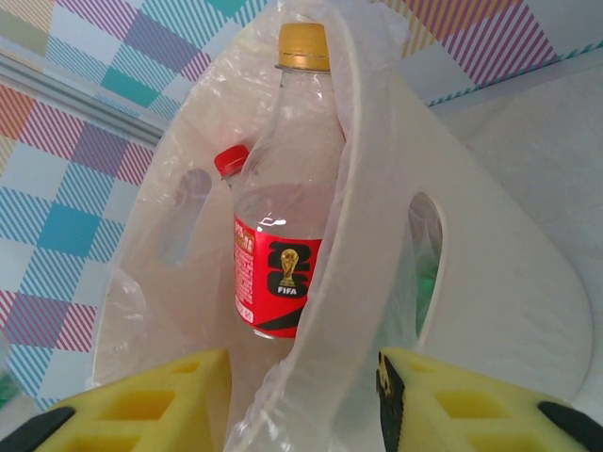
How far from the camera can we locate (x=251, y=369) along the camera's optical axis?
29.6cm

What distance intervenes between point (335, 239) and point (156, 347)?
0.727ft

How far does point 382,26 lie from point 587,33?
33.3 centimetres

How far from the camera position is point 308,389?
0.102 meters

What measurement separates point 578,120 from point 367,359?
362 millimetres

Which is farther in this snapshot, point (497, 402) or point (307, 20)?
point (307, 20)

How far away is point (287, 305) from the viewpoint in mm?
192

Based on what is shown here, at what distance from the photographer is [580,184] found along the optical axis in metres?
0.325

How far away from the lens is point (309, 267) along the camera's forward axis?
183 mm

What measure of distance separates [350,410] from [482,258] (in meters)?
0.088

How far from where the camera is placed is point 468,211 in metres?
0.155

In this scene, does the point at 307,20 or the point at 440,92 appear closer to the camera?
the point at 307,20

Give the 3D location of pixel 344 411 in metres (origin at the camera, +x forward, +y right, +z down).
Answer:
(0.116, 0.015, 0.058)

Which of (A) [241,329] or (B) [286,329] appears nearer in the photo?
(B) [286,329]

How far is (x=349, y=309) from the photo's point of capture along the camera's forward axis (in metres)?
0.104

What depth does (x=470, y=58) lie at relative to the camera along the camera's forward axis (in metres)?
0.416

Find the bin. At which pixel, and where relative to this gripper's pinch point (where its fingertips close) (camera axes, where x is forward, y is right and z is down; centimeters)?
(499, 273), offset (7.8, 9.3, -1.4)

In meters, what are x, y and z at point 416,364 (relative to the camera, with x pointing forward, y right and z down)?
(0.079, 0.026, 0.029)
